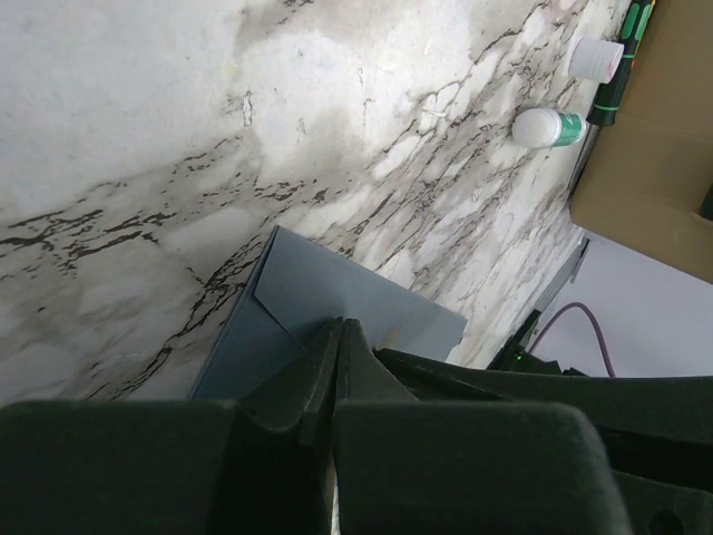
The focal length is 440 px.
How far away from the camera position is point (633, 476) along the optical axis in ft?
0.38

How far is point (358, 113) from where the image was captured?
113 millimetres

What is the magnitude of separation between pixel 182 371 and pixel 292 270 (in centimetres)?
3.7

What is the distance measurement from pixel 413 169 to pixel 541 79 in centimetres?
11.3

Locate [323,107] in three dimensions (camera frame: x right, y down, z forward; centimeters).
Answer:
(-0.9, -3.9, 10.2)

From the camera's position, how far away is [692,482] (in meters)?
0.12

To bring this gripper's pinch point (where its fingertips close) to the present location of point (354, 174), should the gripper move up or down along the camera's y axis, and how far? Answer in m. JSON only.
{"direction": "up", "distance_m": 0.047}

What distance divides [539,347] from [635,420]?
0.80 m

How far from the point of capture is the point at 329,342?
11.7 centimetres

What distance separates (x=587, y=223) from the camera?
41.4 cm

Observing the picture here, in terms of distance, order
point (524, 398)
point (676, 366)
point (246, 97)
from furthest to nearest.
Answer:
point (676, 366) → point (524, 398) → point (246, 97)

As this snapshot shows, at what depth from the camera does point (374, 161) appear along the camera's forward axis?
12.9 cm

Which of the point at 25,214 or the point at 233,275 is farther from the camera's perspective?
the point at 233,275

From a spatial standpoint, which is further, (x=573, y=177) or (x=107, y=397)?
(x=573, y=177)

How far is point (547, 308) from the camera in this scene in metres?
0.71

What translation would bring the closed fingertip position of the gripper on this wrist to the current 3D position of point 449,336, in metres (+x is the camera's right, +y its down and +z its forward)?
(0.064, 0.022, 0.133)

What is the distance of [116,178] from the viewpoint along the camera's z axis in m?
0.07

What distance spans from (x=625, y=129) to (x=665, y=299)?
0.45 m

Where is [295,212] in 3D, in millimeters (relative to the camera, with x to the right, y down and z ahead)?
(-16, -15, 110)

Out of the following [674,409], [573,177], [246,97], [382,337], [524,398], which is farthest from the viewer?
[573,177]

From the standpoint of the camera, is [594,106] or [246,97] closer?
[246,97]

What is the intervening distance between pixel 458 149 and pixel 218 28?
117mm

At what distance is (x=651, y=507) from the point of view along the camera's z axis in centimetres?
10.8

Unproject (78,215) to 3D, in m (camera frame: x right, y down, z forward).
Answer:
(-0.045, -0.009, 0.069)

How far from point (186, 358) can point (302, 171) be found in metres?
0.05

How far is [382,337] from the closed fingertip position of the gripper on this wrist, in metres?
0.05

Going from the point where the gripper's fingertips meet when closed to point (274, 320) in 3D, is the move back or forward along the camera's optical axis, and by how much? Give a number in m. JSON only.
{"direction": "back", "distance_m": 0.026}
